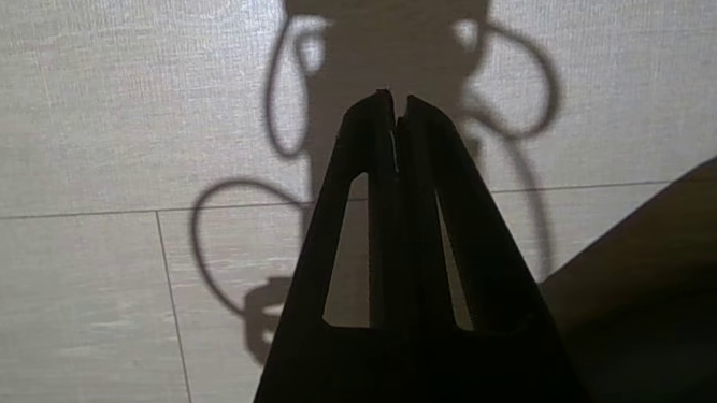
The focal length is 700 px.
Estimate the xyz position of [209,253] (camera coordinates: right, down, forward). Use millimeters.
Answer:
(-108, 36, 505)

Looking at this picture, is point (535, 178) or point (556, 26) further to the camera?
point (535, 178)

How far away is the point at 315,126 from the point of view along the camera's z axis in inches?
18.32

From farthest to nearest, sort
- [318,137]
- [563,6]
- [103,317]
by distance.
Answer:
[103,317]
[318,137]
[563,6]

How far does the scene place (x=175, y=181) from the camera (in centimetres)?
48.1

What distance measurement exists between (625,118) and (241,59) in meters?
0.256

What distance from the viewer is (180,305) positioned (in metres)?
0.524

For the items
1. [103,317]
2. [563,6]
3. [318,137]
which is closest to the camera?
[563,6]

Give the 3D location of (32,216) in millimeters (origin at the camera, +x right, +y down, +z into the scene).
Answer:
(-233, 10, 492)

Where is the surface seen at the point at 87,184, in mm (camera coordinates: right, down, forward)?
(-189, -13, 481)

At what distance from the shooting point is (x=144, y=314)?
527 mm

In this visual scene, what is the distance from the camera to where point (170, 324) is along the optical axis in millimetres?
531

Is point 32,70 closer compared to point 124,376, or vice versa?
point 32,70

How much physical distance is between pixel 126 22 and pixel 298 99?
0.120 m

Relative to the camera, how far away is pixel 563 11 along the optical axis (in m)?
0.437

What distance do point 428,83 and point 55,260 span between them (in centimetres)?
29.8

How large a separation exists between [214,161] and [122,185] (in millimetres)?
69

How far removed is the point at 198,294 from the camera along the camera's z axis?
52.0 cm

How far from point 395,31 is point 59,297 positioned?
31.5 cm

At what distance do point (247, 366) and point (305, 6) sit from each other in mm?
280

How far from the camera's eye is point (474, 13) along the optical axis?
43.6 cm

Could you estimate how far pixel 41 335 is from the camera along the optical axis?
53.6 cm

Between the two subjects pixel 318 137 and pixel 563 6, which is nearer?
pixel 563 6
